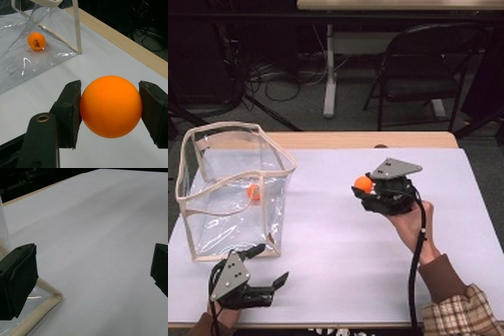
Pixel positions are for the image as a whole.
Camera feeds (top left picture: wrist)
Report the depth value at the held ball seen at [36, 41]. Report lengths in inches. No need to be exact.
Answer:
Its depth is about 13 inches.
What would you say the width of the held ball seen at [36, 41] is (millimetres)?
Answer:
40 millimetres wide.
